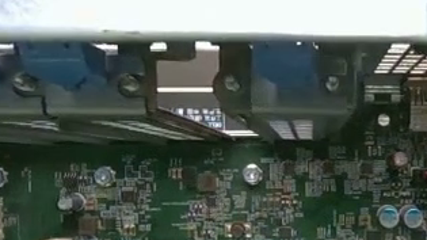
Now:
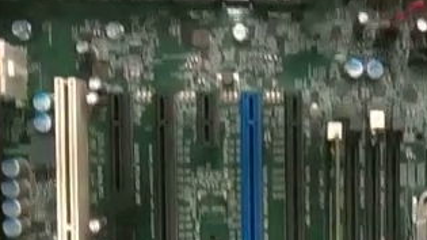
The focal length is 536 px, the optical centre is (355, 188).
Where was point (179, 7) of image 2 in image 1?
[180, 146]
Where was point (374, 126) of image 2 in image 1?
out of view
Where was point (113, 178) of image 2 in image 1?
out of view
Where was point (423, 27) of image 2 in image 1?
out of view
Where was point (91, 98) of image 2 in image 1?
out of view
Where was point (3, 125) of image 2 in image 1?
out of view
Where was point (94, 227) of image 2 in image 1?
out of view
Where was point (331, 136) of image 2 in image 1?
out of view
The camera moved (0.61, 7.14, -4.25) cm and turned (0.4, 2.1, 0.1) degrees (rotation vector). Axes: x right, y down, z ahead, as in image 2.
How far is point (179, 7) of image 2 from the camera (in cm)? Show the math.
In image 1: (180, 146)
Lens distortion: small
Corrected for the turn = (180, 146) rotated by (-0.4, -2.1, -0.1) degrees = (158, 150)
Parallax in y = 150 - 7 = 143 px
Pixels from centre = 150 - 188 = -38 px
Depth = (focal length · move down - pixels from centre · move ahead) / parallax = (536 · 7.14 - (-38) · (-4.25)) / 143 = (3827.04 - 161.5) / 143 = 3665.54 / 143 = 25.6 cm
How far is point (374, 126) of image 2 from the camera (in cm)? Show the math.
In image 1: out of view, so can't triangulate
Depth by eye ≈ 24.9 cm
